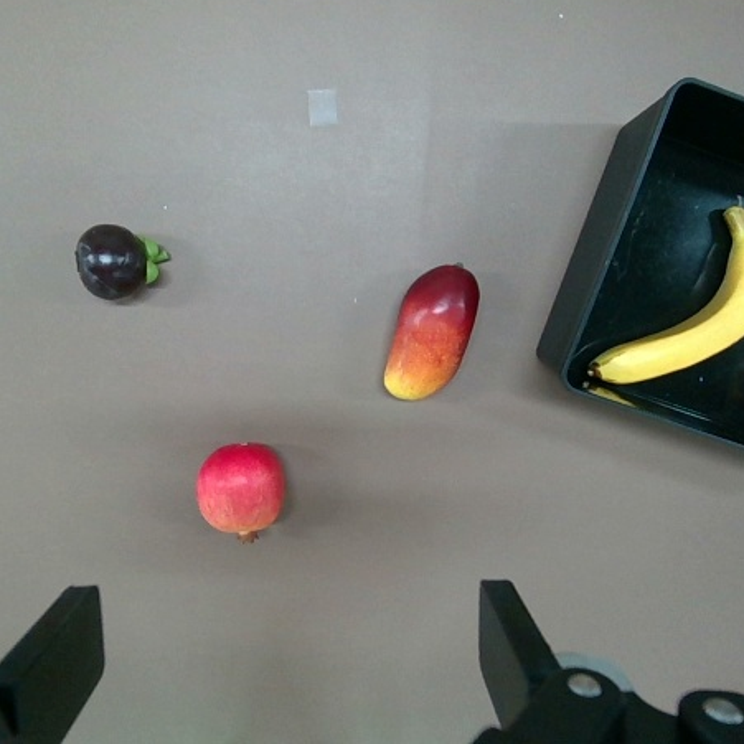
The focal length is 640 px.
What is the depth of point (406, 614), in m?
0.62
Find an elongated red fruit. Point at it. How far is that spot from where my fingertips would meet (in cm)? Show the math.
Where the fingertips would meet: at (294, 597), depth ~ 16.4 cm
Elongated red fruit: at (437, 310), depth ~ 52.1 cm
Forward = object depth - fingertip depth = 52.1 - 16.4 = 35.7 cm
Right of the fingertips ~ 9.4 cm
Down from the fingertips ~ -9.8 cm
Total distance = sqrt(forward**2 + right**2 + down**2) = sqrt(35.7**2 + 9.4**2 + (-9.8)**2) = 38.2 cm
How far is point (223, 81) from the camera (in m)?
0.55
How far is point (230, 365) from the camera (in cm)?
58.6
